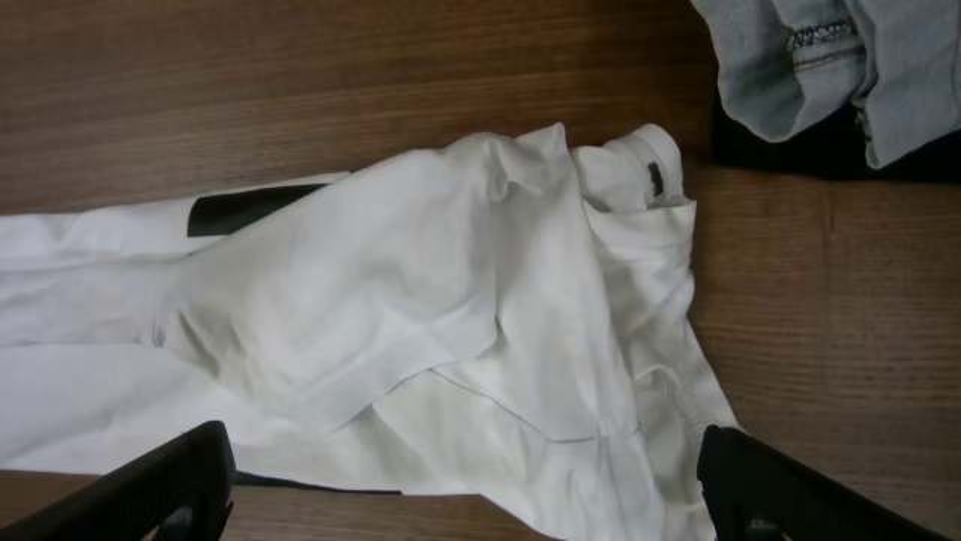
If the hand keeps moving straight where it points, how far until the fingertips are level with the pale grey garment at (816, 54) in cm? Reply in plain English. 9.1 centimeters along the approach axis.
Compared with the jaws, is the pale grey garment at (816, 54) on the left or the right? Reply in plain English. Right, I think.
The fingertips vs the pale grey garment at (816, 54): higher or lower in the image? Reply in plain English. In the image, the fingertips appear lower than the pale grey garment at (816, 54).
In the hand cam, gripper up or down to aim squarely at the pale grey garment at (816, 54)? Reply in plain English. Shift up, then it points at the pale grey garment at (816, 54).
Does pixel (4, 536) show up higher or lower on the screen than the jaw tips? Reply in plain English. In the frame, pixel (4, 536) appears lower than the jaw tips.
